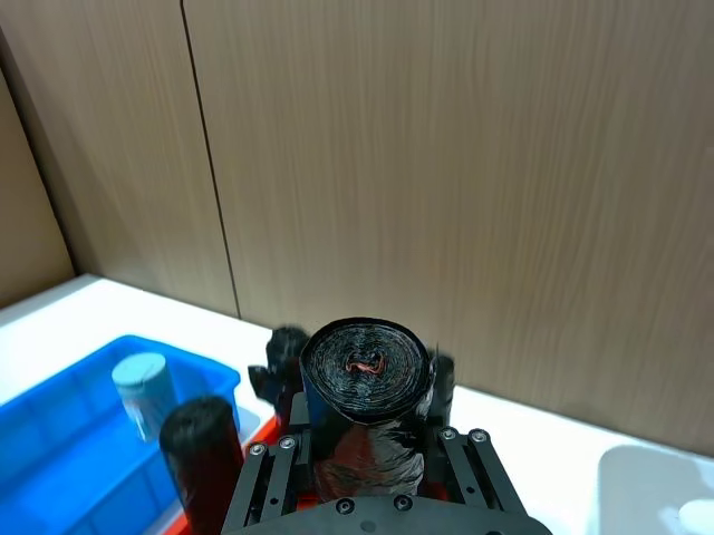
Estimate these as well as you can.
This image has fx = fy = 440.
If you stretched a string from point x=145, y=50 straight to point x=568, y=22, how long would it be? Use centimeters. 48.0 centimeters
Estimate how far from the lens the pale-lidded tub at x=143, y=390 is. Use centimeters. 41.7 centimeters
What's the z-distance of point x=518, y=400 from the camera? Use centimeters. 48.7 centimeters
Less than 20 centimeters from the camera: is that where point x=145, y=50 is? no
